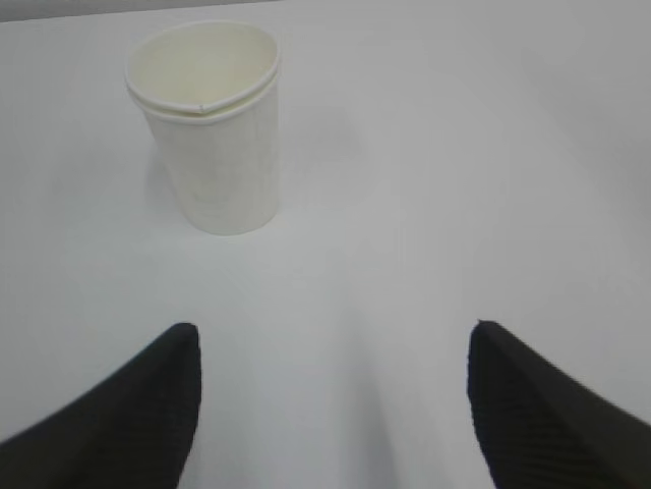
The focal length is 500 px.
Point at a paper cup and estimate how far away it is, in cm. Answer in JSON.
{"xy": [208, 127], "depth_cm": 20.2}
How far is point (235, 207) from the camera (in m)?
0.247
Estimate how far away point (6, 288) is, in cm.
24.1
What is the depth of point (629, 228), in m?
0.266
